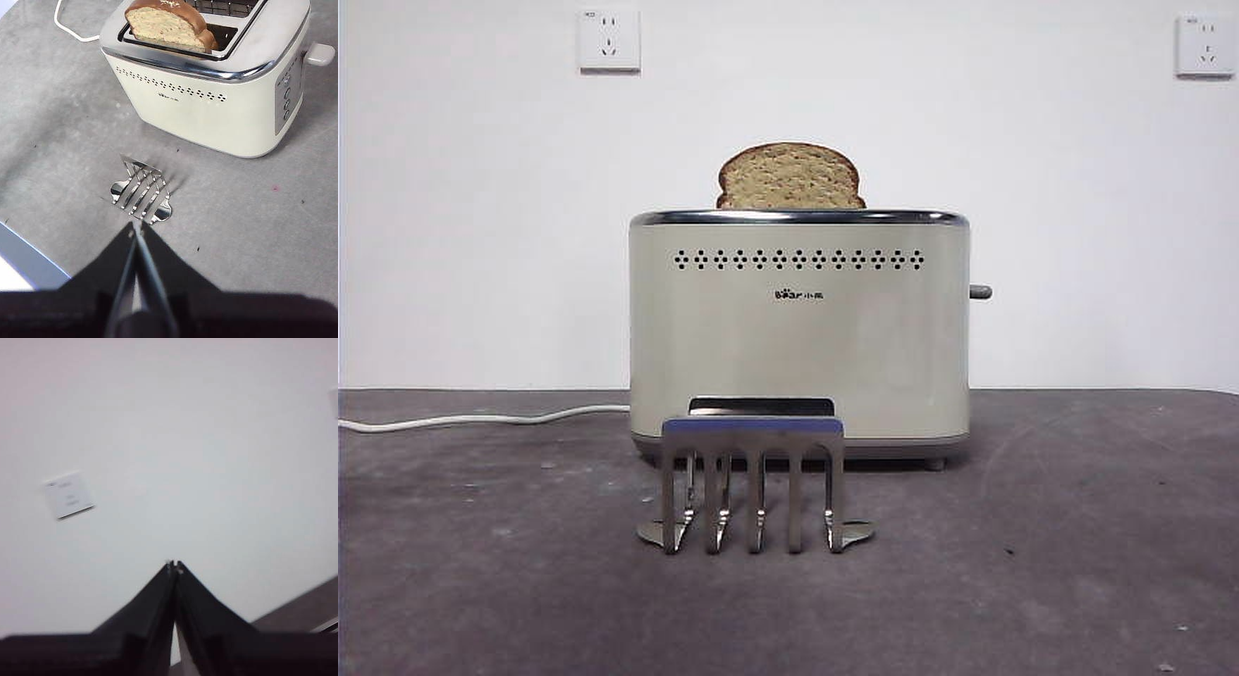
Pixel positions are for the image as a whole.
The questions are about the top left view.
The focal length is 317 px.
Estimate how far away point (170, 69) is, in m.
0.361
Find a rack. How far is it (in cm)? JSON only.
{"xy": [142, 188], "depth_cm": 50.3}
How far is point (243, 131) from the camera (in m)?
0.395
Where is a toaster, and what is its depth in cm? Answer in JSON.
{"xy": [216, 85], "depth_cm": 33.9}
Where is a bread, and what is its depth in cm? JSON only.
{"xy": [169, 24], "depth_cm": 35.1}
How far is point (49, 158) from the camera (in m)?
0.606
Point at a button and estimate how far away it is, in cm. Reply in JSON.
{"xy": [321, 53], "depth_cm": 34.9}
